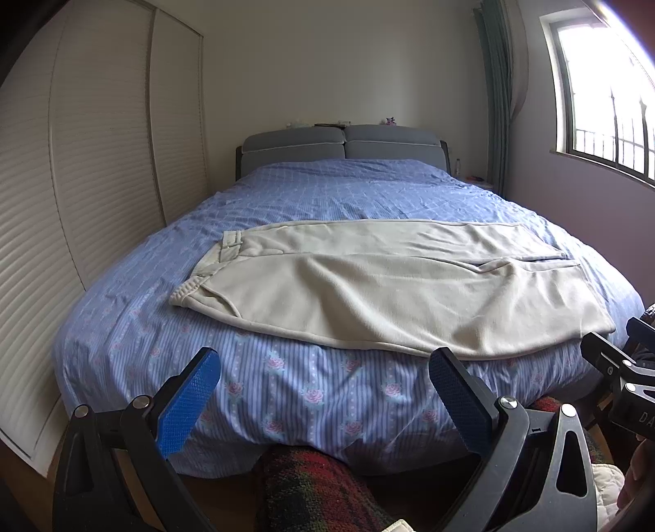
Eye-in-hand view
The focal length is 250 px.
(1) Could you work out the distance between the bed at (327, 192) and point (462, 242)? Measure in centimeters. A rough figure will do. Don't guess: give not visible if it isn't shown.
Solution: It comes to 66 centimetres.
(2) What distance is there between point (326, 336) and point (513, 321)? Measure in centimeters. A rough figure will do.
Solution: Around 33 centimetres, point to point.
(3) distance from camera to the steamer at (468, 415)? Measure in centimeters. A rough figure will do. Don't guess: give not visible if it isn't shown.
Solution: not visible
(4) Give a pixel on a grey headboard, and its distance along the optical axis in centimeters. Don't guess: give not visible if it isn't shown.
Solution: (344, 147), 196 centimetres
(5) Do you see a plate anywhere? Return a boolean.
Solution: false
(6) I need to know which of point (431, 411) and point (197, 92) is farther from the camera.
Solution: Point (197, 92) is deeper.
